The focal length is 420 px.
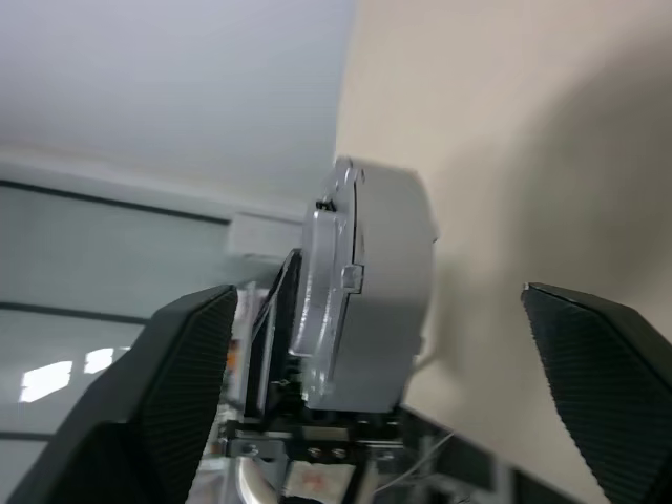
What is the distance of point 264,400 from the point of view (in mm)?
148

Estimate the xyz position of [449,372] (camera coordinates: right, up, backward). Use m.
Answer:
(0.073, -0.073, -0.253)

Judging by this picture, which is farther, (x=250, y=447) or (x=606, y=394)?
(x=250, y=447)

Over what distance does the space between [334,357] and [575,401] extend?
0.052 meters

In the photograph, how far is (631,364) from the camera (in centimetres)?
6.4

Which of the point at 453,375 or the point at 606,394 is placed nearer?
the point at 606,394

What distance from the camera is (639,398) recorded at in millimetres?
63

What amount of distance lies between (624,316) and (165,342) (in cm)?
7.8

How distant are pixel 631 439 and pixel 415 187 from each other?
2.90 inches

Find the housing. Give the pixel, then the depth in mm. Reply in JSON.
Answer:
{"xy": [379, 295], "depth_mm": 95}

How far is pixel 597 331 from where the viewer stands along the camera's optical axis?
2.83 inches

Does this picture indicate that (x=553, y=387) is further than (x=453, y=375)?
No

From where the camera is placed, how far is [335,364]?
105 mm

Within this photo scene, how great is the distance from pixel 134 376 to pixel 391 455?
4.49 inches

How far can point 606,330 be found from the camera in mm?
70

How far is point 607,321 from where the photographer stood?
0.071 m

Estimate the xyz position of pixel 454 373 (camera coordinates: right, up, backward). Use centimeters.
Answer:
(7.4, -7.2, -24.7)

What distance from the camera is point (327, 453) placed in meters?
0.138
